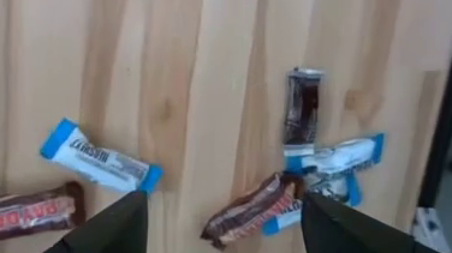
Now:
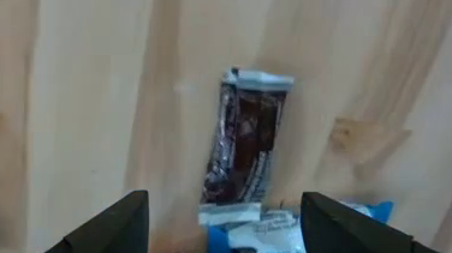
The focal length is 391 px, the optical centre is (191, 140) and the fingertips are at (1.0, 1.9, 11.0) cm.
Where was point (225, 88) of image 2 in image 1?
[292, 79]
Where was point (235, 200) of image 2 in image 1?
[301, 141]
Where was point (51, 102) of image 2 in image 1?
[201, 97]
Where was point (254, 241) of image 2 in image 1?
[315, 162]
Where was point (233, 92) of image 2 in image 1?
[296, 79]
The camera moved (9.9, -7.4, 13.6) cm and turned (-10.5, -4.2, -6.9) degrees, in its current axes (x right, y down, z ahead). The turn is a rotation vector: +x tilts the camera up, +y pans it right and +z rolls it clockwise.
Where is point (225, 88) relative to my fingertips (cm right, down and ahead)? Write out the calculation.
Match in image 1: (292, 79)
Lens distortion: small
Corrected for the turn = (292, 79) rotated by (10.5, 4.2, 6.9) degrees = (340, 16)
Shift in x = 340 − 225 = 115 px
Pixels from centre = 340 − 191 = 149 px
Depth = (focal length × move right − pixels from centre × move ahead) / shift = (391 × 9.9 − 149 × 13.6) / 115 = (3870.9 − 2026.4) / 115 = 1844.5 / 115 = 16.0 cm
Right of the camera = (x − centre x) × depth / focal length = (225 − 191) × 16.0 / 391 = 1.4 cm
Down from the camera = (y − centre y) × depth / focal length = (88 − 140) × 16.0 / 391 = -2.1 cm
From the fingertips = (right, down, depth) − fingertips = (1.4, -2.1, 16.0) − (1.0, 1.9, 11.0) = (0.4, -4.0, 5.0) cm
Between the fingers? no
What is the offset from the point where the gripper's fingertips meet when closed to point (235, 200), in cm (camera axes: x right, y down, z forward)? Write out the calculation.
Match in image 1: (301, 141)
Lens distortion: small
Corrected for the turn = (301, 141) rotated by (10.5, 4.2, 6.9) degrees = (338, 83)
Shift in y = 83 − 200 = -117 px
Pixels from centre = 83 − 140 = -57 px
Depth = (focal length × move down − pixels from centre × move ahead) / shift = (391 × (-7.4) − (-57) × 13.6) / (-117) = (-2893.4 − (-775.2)) / (-117) = -2118.2 / (-117) = 18.1 cm
Right of the camera = (x − centre x) × depth / focal length = (235 − 191) × 18.1 / 391 = 2.0 cm
Down from the camera = (y − centre y) × depth / focal length = (200 − 140) × 18.1 / 391 = 2.8 cm
From the fingertips = (right, down, depth) − fingertips = (2.0, 2.8, 18.1) − (1.0, 1.9, 11.0) = (1.0, 0.9, 7.1) cm
Between the fingers? no
